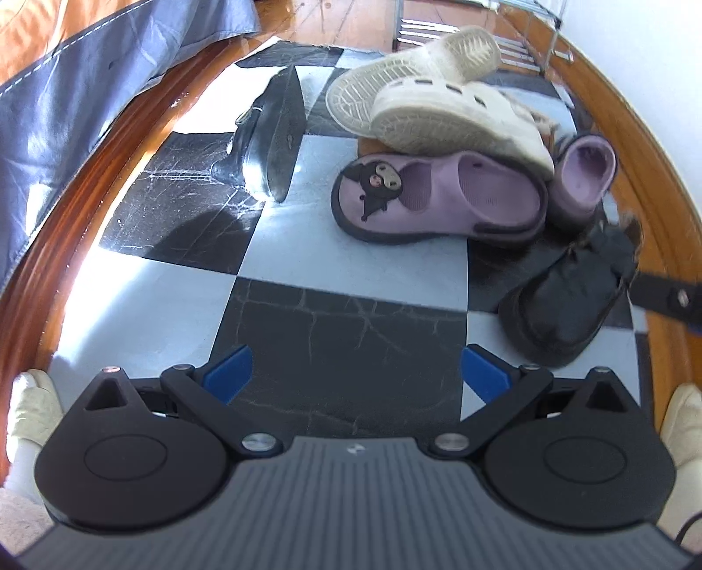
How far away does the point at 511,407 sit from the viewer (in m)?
0.07

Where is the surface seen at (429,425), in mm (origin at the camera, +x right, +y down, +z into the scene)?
(73, 149, 295)

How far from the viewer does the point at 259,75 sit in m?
0.62

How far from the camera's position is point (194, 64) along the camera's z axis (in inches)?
24.47

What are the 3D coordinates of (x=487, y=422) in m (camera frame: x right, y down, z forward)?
(0.032, 0.035, 0.068)

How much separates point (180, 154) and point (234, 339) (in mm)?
359

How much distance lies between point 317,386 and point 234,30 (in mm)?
901

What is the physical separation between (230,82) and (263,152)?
1.367ft

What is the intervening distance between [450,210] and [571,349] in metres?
0.20

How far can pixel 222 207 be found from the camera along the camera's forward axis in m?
0.43

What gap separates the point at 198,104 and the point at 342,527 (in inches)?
29.03

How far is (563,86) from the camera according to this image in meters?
0.68

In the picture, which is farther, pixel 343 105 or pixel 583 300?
pixel 343 105

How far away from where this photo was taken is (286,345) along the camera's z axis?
334mm

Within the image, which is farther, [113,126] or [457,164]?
[113,126]

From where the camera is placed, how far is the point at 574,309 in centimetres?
29.0

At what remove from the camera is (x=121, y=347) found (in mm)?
320

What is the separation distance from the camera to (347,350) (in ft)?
1.09

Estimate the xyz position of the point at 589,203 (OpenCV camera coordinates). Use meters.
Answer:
(0.333, -0.102, 0.373)

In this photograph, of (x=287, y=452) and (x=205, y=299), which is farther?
(x=205, y=299)

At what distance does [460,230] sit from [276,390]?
10.30 inches

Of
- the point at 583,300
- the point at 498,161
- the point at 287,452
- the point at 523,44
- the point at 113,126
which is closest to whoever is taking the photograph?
the point at 287,452

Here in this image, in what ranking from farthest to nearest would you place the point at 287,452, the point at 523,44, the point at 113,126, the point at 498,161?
the point at 523,44 > the point at 113,126 > the point at 498,161 > the point at 287,452
